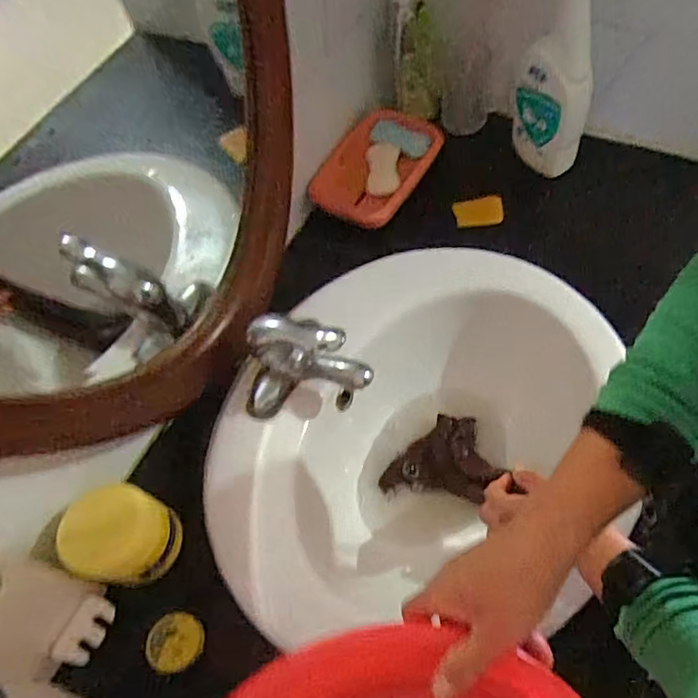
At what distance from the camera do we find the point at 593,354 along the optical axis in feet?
2.075

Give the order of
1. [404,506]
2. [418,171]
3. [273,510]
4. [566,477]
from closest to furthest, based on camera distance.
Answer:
[566,477] → [273,510] → [404,506] → [418,171]

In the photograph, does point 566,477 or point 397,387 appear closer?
point 566,477

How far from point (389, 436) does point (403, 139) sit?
40.7cm

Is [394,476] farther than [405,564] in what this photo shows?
Yes

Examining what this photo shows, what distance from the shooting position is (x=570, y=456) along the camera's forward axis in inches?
11.70

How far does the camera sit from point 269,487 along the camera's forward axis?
22.74 inches

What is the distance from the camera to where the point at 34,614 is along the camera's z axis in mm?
503

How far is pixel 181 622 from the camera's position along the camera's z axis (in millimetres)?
504

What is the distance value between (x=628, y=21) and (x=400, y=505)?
0.617m

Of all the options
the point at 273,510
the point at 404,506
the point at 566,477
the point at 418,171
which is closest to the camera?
the point at 566,477

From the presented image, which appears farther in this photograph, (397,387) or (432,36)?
(432,36)

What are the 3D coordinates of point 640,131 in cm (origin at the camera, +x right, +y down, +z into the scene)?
(39.8, -29.0, 72.8)

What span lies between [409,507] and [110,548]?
1.048 ft

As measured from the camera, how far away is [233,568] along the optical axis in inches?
21.70

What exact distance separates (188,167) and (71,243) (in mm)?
265

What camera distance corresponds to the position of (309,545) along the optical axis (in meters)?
0.574

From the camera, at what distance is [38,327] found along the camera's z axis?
0.849 metres

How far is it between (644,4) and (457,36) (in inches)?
9.30

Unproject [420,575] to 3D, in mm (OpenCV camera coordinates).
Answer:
(80, 254, 571)

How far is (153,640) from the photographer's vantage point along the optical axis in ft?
1.643

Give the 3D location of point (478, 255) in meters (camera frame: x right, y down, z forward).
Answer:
(0.162, -0.109, 0.668)

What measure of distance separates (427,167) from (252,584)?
21.79 inches
